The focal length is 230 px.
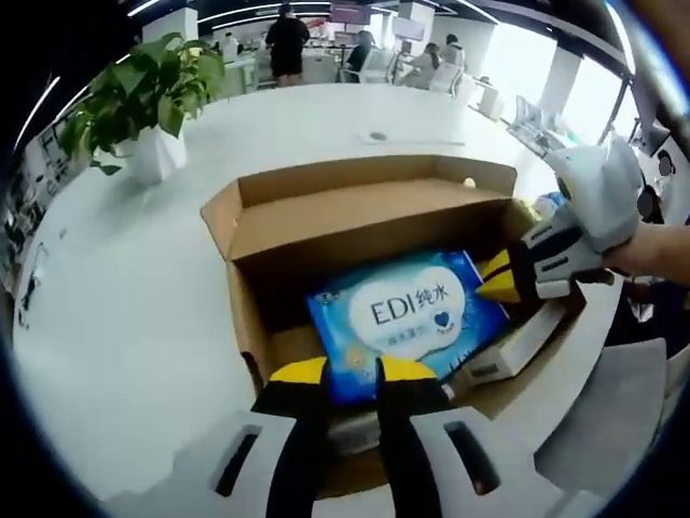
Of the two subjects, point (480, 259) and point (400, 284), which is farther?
point (480, 259)

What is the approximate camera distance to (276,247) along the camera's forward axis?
5.67 inches

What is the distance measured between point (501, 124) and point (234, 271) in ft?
16.56

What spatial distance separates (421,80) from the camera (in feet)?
7.31

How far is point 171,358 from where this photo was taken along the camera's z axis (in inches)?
6.29

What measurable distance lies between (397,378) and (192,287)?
0.775 feet

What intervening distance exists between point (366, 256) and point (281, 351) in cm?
11.1

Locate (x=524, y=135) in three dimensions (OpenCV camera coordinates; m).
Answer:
(2.081, -1.474, 1.881)

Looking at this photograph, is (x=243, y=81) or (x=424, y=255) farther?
(x=243, y=81)

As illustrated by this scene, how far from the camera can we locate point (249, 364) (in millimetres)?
107

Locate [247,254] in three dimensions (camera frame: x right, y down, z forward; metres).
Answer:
(-0.069, -0.002, 0.138)

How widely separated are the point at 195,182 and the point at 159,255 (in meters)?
0.16

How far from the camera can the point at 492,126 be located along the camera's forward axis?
681mm

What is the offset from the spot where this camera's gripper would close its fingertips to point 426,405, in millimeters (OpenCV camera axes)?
(29, 3, -57)

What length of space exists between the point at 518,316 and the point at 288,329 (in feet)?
0.78

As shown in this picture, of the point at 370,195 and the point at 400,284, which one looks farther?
the point at 370,195

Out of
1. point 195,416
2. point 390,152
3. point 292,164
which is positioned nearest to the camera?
point 195,416

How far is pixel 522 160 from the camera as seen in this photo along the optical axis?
0.52m

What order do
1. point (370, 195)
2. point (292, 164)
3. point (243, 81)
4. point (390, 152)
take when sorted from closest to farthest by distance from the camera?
point (370, 195) < point (292, 164) < point (390, 152) < point (243, 81)

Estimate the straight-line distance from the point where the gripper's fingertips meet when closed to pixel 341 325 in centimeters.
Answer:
4.7

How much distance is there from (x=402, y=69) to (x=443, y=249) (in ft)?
13.73

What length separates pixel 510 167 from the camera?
0.21 meters

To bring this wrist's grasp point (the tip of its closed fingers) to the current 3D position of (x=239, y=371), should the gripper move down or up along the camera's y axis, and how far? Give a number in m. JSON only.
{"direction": "down", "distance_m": 0.054}

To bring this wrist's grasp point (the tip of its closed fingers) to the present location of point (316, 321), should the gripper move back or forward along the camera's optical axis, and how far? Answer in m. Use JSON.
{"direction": "forward", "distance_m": 0.046}

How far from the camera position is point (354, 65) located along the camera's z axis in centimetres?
186.1

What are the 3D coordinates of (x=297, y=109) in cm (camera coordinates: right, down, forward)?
(-15.9, -41.4, 53.1)

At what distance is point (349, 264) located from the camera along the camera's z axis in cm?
18.9
